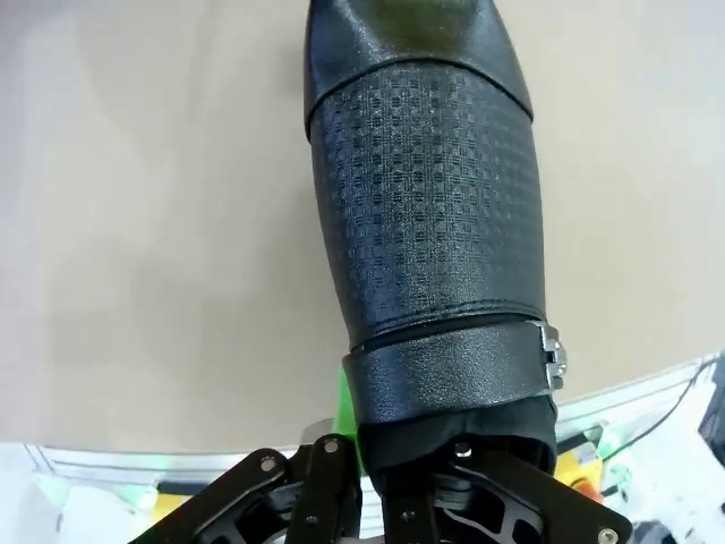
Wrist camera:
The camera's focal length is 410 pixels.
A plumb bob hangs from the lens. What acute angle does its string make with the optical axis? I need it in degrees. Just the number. 23
